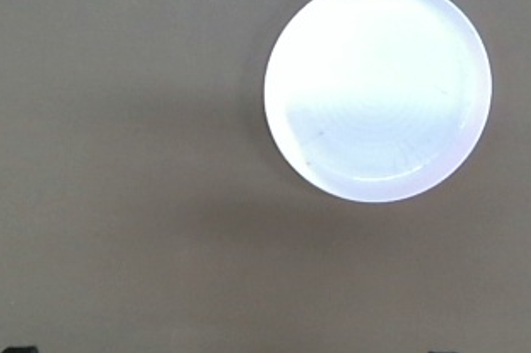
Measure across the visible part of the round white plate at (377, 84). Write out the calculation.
True span ≈ 18.4 cm
Edges: (265, 89), (491, 89)
Span in pixels = 491 − 265 = 226 px
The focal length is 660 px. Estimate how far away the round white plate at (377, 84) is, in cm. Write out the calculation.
Distance = focal length × true span ÷ span in pixels = 660 × 18.4 ÷ 226 = 53.7 cm
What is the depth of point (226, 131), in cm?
55.6
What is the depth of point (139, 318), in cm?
59.4
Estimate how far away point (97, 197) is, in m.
0.57
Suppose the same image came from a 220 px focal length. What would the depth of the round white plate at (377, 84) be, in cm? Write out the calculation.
Distance = focal length × true span ÷ span in pixels = 220 × 18.4 ÷ 226 = 17.9 cm
